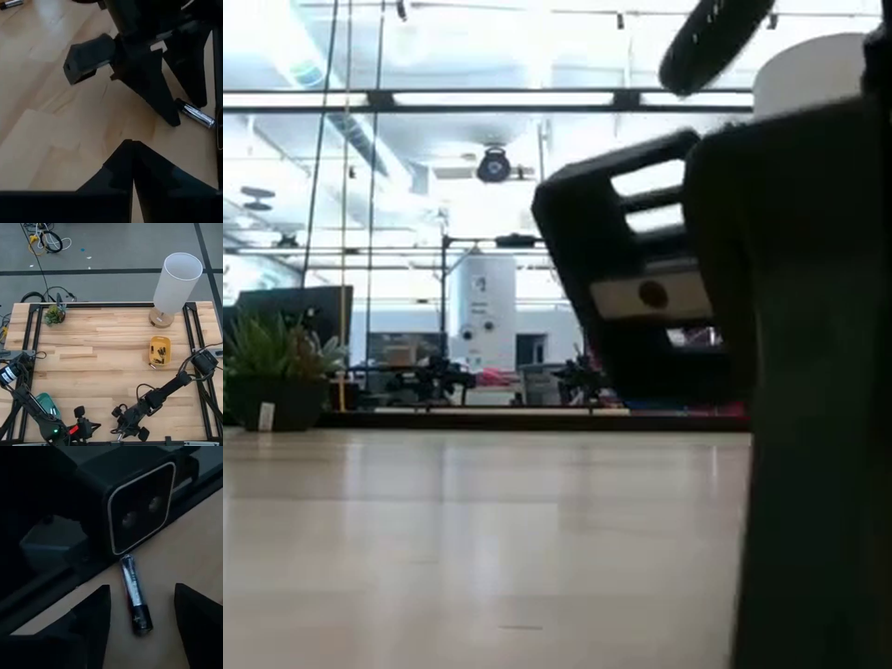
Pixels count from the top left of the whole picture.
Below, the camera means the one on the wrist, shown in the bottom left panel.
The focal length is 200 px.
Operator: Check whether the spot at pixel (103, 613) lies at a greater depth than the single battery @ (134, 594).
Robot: no
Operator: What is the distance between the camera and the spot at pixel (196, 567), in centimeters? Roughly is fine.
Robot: 12
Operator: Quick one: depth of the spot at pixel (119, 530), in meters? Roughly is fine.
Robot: 0.10
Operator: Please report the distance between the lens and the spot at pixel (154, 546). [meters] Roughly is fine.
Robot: 0.13
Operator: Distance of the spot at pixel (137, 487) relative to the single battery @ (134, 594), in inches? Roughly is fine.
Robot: 2
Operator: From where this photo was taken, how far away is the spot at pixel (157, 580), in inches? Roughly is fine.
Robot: 5
